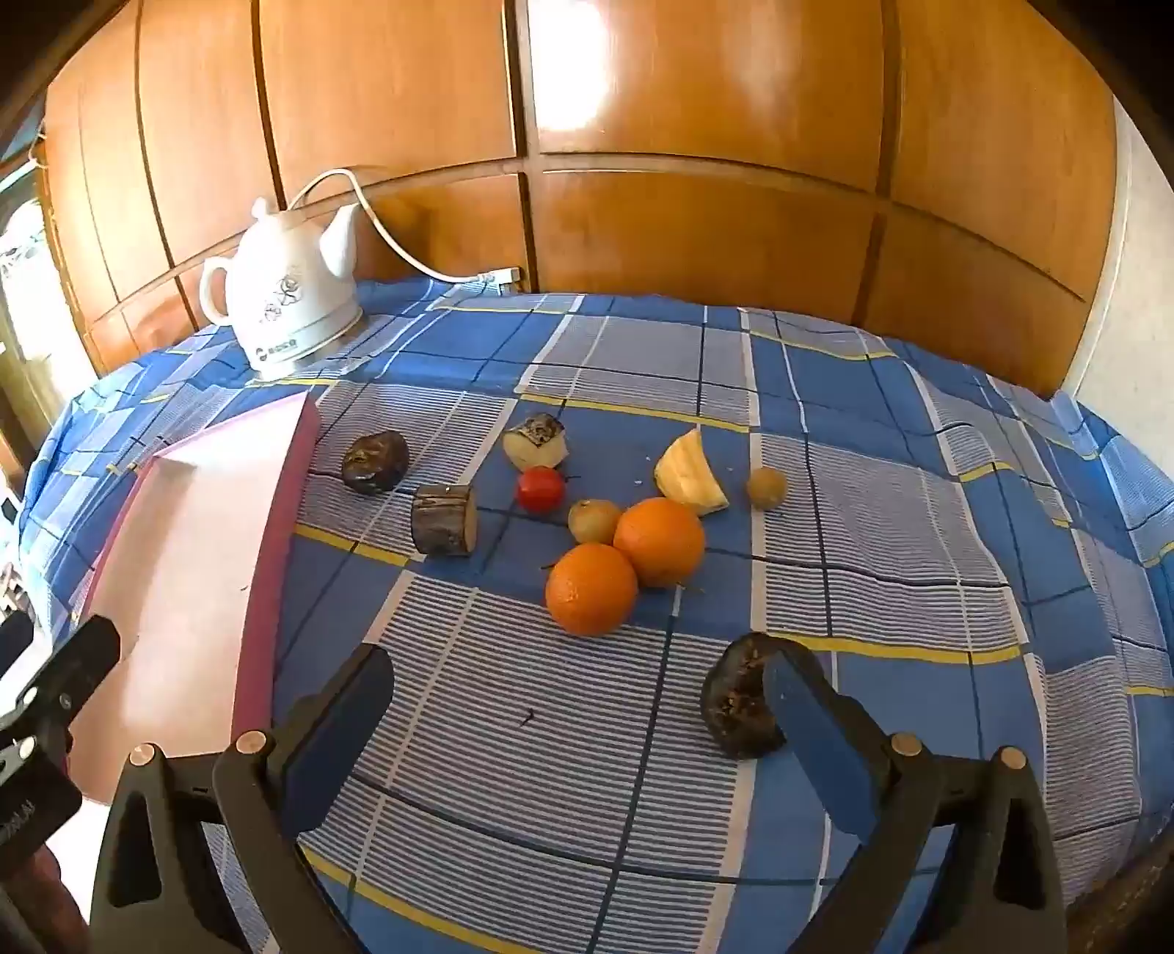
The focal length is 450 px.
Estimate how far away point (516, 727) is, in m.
0.163
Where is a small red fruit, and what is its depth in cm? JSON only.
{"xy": [540, 490], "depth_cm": 23.2}
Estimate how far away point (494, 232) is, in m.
0.446
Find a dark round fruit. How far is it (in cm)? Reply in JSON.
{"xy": [376, 461], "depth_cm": 24.7}
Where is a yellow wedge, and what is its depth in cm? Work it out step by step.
Location: (690, 474)
Edge pixels: (672, 442), (701, 517)
Size in the image = √((701 − 672)² + (517 − 442)²) = 80 px
Real size ≈ 4.3 cm
Distance from the camera = focal length × real size / size in the image = 450 × 4.3 / 80 = 24.2 cm
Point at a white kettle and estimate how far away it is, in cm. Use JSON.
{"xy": [290, 294], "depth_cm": 33.9}
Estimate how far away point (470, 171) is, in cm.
39.4
